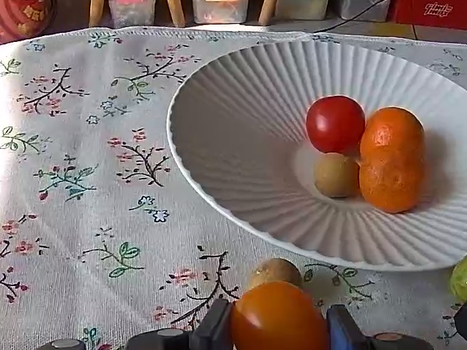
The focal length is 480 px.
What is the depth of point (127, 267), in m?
0.229
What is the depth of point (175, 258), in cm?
23.4
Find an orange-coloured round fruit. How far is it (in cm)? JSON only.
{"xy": [280, 336], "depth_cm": 13.5}
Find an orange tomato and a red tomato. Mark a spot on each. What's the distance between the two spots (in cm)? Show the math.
Orange tomato: at (391, 127), depth ≈ 26.9 cm
Red tomato: at (334, 127), depth ≈ 28.4 cm
Gap across the image ≈ 3.2 cm
Depth gap = 28.4 - 26.9 = 1.5 cm
Straight-line distance = √(gap across the image² + depth gap²) = √(3.2² + 1.5²) = 3.5 cm
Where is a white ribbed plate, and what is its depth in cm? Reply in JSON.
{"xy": [237, 142], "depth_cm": 27.2}
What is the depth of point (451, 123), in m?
0.307
